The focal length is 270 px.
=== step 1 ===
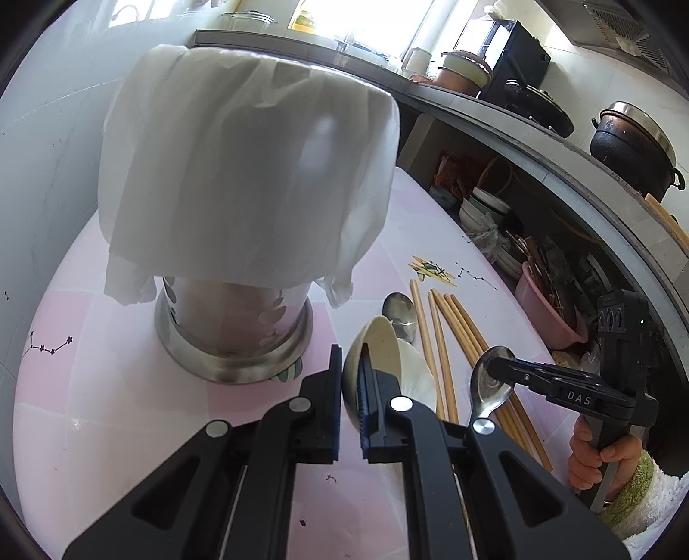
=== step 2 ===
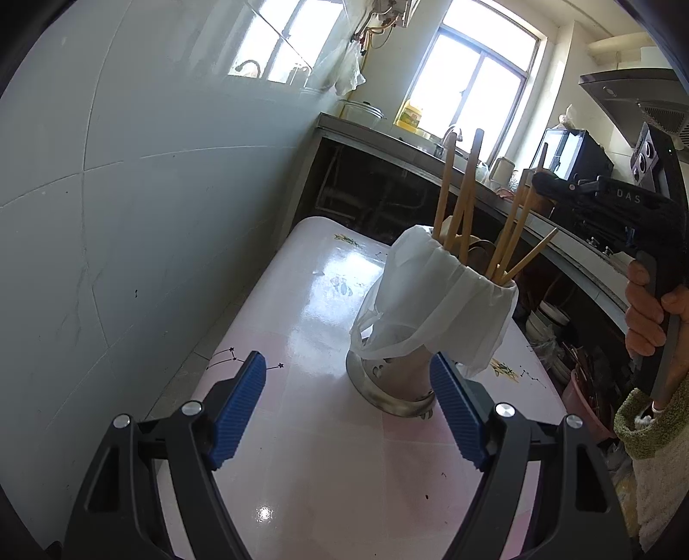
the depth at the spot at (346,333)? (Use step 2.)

330 millimetres

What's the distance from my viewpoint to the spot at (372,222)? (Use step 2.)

1588 millimetres

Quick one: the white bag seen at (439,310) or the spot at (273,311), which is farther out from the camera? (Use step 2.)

the spot at (273,311)

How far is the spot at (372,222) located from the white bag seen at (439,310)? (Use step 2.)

1473 millimetres

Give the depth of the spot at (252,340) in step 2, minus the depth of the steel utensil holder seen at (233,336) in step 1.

130 millimetres

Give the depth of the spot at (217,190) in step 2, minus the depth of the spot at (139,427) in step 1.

429 millimetres

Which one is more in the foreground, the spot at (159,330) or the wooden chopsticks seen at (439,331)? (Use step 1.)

the spot at (159,330)

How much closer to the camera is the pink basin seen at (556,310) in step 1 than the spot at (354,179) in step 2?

1111 millimetres

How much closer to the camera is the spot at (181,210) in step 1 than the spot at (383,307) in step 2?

155 millimetres

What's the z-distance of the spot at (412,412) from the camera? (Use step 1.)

71 millimetres

